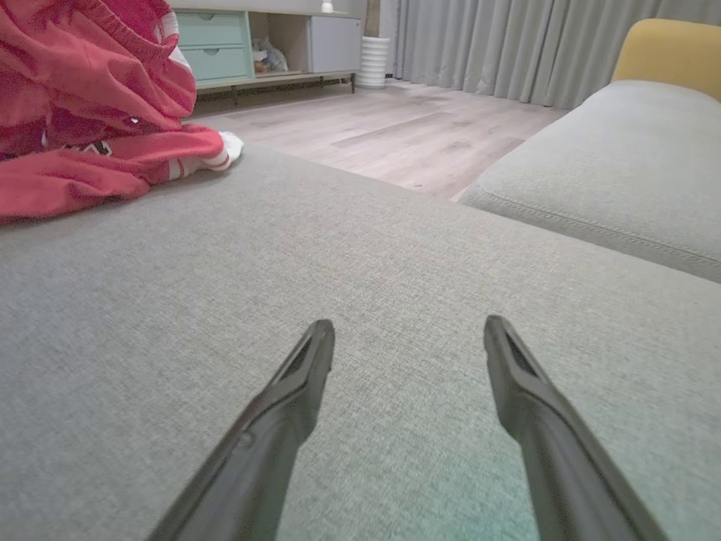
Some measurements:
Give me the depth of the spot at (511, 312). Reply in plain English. The range from the camera to the spot at (511, 312) is 0.192 m.
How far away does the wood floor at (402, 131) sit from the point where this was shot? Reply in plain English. The depth of the wood floor at (402, 131) is 2.100 m.
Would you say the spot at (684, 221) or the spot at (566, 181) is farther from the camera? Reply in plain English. Out of the spot at (684, 221) and the spot at (566, 181), the one further from the camera is the spot at (566, 181).
